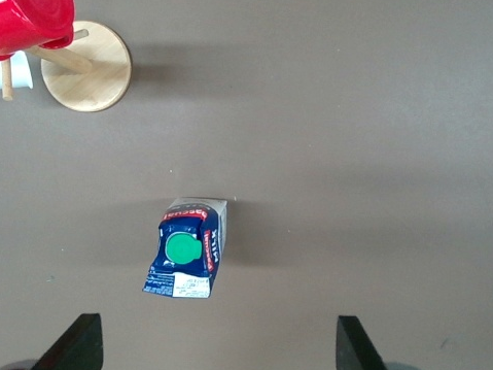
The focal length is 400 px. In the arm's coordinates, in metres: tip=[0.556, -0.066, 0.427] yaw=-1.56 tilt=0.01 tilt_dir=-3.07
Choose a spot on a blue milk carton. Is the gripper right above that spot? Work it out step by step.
Blue milk carton: at (194, 225)
Going straight down, the gripper lands at: (237, 202)
Error right in the picture ≈ -0.042 m
Error up in the picture ≈ 0.000 m
Picture right, in the arm's axes = (cos(yaw), sin(yaw)) = (cos(-1.56), sin(-1.56)) = (0.011, -1.000)
Picture up, in the arm's axes = (-sin(yaw), cos(yaw)) = (1.000, 0.011)
Move = error right · picture right + error up · picture up = -0.042 · (0.011, -1.000) + 0.000 · (1.000, 0.011) = (0.000, 0.042) m
Target = tip + move = (0.556, -0.066) + (0.000, 0.042) = (0.556, -0.024) m
Length of the move = √(0.000² + 0.042²) = 0.042 m
Lined up (within 0.02 m)? 0.042 ≥ 0.02, so no
